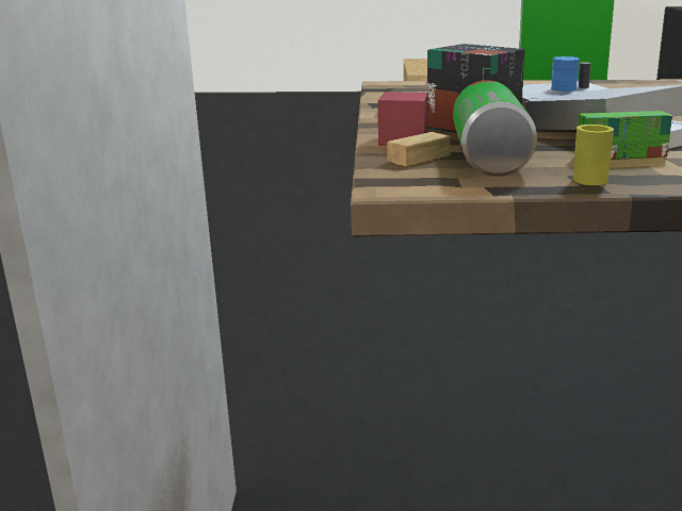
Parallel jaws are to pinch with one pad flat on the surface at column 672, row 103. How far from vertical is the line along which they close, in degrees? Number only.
80
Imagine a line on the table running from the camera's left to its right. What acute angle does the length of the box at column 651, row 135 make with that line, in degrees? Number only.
5
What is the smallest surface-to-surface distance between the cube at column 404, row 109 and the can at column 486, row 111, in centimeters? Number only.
3
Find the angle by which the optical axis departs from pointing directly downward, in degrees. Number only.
68
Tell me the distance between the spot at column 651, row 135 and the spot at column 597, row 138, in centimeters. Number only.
12
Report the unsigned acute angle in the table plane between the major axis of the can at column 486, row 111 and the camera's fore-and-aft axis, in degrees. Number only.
5
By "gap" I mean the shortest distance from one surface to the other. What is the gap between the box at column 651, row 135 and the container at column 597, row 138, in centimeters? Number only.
5
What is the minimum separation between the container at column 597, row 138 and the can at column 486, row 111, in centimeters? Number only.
3
